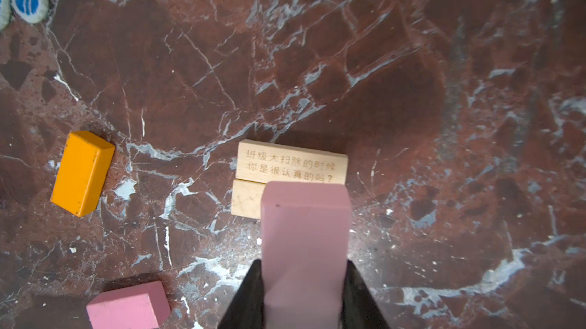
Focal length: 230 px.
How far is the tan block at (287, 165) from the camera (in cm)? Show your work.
True size: about 7.4 cm
Edge pixels: (237, 158), (346, 174)
Size in pixels = sqrt((346 - 237)^2 + (174 - 158)^2) = 110 px
Depth = focal length * true size / size in pixels = 230 * 7.4 / 110 = 15.5 cm
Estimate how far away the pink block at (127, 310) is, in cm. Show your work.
True size: about 6.5 cm
Edge pixels: (89, 318), (167, 302)
Size in pixels = sqrt((167 - 89)^2 + (318 - 302)^2) = 80 px
Depth = focal length * true size / size in pixels = 230 * 6.5 / 80 = 18.7 cm
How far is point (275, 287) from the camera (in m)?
0.08
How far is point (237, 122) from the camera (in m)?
0.17
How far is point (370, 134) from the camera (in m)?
0.16
